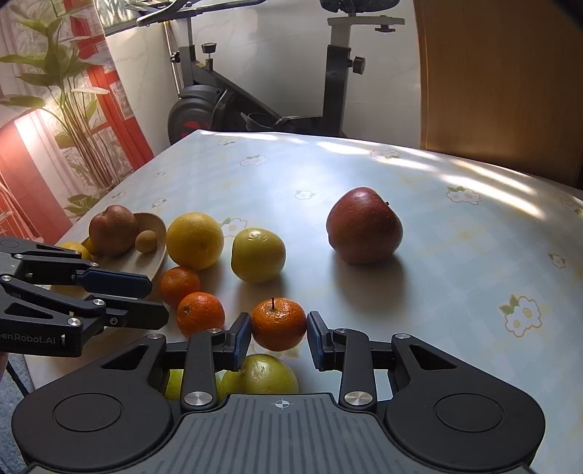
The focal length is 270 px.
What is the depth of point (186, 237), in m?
0.235
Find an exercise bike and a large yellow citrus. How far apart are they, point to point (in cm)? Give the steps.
Exercise bike: at (211, 103), depth ≈ 89.2 cm
Large yellow citrus: at (195, 239), depth ≈ 23.4 cm
Offset across the image ≈ 59.4 cm
Depth offset = 89.2 - 23.4 = 65.8 cm
Total distance = √(offset across the image² + depth offset²) = √(59.4² + 65.8²) = 88.6 cm
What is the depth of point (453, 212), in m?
0.250
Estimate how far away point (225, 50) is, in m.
0.975
